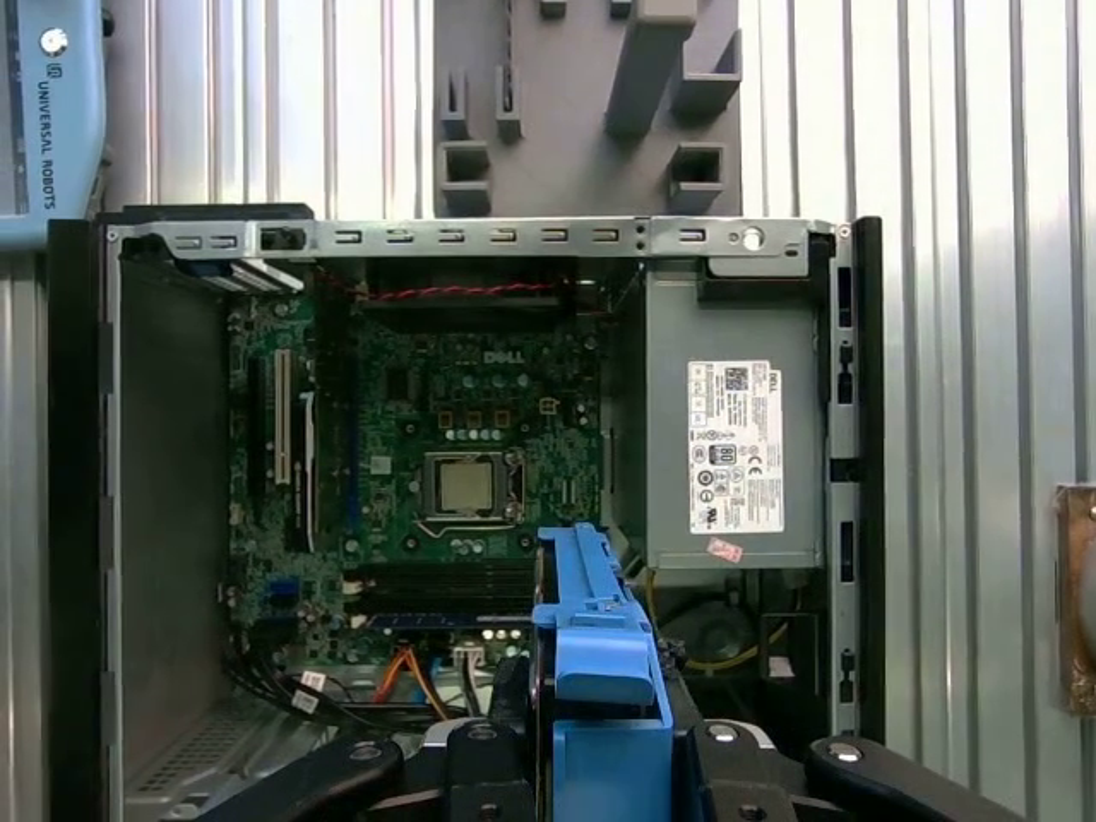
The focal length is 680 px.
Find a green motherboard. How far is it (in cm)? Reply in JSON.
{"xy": [405, 461], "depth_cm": 44.2}
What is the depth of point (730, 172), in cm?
45.9
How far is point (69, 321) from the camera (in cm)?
28.6
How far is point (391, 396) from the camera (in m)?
0.44
